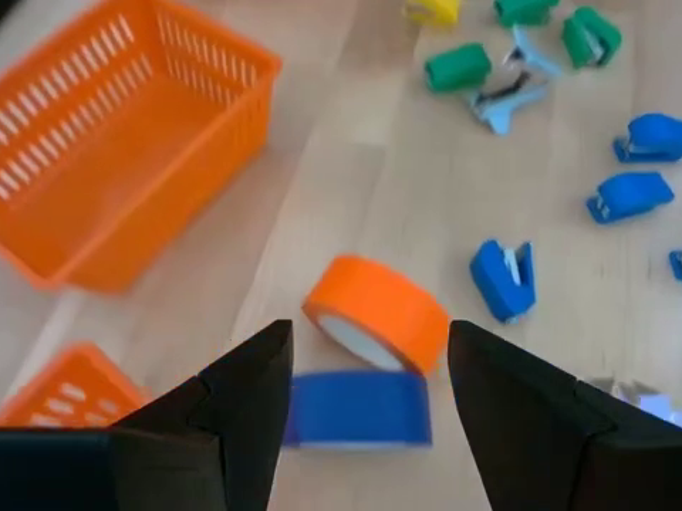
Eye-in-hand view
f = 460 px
quick q: the orange tape roll @ column 378, row 314 under 80 mm from the cam? (Y/N)
N.
The blue tape roll @ column 357, row 410 is how far from the camera (millimeters)? Tell me briefly.
Somewhere near 157 mm.
Tell me the distance from the viewpoint to the point at column 355, row 158. Report lengths in millimeters. Tell me briefly.
273 mm from the camera.
If you stretched a string from the blue tape roll @ column 357, row 410 straight to the orange tape roll @ column 378, row 314, how long would it be (millimeters)? Tell me briefly.
Looks like 35 mm.
Now find how far the point at column 259, row 437 is from the point at column 645, row 247. Report lengths in millimeters. Tell me briefly.
Somewhere around 252 mm.
Does the point at column 239, row 132 lie beyond 380 mm of the camera? (Y/N)
N.
